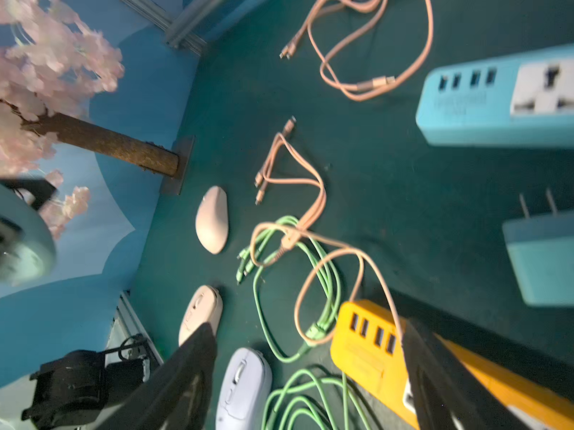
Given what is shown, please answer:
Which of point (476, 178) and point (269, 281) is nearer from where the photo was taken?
point (476, 178)

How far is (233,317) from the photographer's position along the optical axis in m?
0.359

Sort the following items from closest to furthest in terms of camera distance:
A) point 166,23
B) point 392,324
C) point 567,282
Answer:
point 567,282 < point 392,324 < point 166,23

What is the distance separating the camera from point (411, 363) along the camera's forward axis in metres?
0.089

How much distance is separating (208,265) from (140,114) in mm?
513

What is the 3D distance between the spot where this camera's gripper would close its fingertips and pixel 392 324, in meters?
0.112

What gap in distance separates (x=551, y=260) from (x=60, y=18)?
573 millimetres

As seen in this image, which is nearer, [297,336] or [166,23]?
[297,336]

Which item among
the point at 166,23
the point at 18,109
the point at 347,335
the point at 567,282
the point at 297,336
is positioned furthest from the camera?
the point at 166,23

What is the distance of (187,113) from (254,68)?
31.1cm

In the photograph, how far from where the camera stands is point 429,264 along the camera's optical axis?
19.4 cm

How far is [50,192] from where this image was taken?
0.632ft

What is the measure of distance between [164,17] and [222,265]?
28.04 inches

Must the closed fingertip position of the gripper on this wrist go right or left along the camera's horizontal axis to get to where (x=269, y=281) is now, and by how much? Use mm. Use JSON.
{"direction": "left", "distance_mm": 29}

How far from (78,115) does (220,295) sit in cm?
46.2

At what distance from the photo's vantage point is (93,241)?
26.90 inches

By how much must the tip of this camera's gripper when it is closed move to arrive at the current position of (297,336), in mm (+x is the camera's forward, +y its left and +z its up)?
(176, -5, -79)

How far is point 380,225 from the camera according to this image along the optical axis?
0.231 metres

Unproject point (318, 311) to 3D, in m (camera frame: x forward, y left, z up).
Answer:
(0.260, -0.034, -0.095)

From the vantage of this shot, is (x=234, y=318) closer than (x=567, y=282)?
No

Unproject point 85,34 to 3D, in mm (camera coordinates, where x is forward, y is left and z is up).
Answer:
(390, 318, 266)

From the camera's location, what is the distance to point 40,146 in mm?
463

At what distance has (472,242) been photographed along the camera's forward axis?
17.7cm

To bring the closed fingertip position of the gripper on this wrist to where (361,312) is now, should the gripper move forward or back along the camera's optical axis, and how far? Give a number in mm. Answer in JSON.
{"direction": "forward", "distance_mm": 100}

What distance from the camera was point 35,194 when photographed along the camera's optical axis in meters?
0.184

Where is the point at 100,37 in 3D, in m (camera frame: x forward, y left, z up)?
(0.409, 0.309, 0.276)

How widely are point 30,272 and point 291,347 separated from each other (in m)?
0.236
